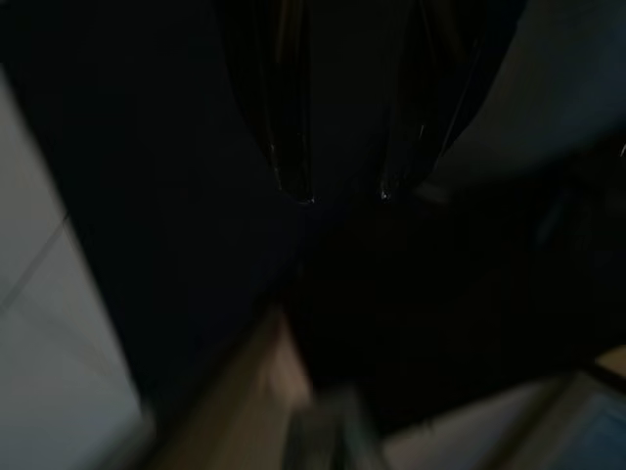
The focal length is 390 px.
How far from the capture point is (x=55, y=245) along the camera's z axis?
0.611m
